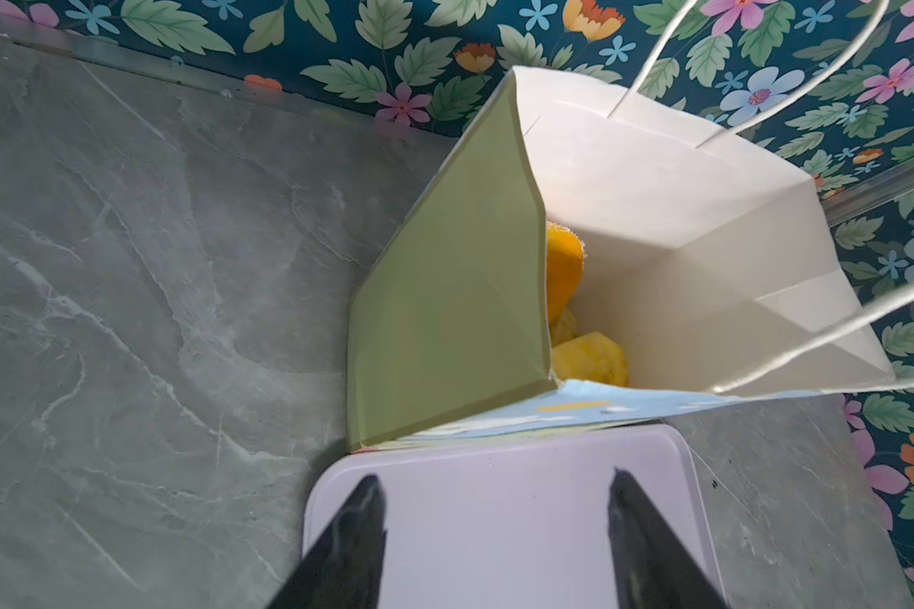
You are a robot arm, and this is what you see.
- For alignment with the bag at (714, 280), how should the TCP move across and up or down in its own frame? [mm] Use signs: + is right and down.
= (148, 75)
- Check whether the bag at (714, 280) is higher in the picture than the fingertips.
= yes
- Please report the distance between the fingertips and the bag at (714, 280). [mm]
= 261
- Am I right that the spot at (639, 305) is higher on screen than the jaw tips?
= yes
